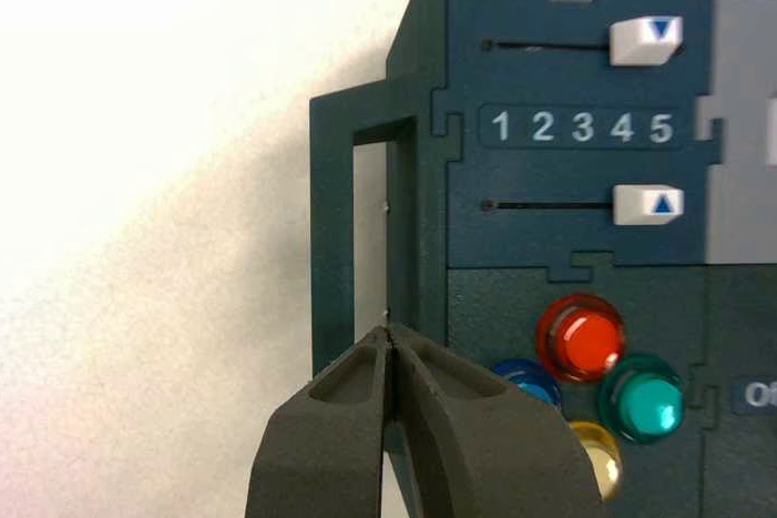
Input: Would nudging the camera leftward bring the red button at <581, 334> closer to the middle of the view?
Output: no
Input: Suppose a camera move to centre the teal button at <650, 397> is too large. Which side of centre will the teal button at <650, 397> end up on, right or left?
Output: left
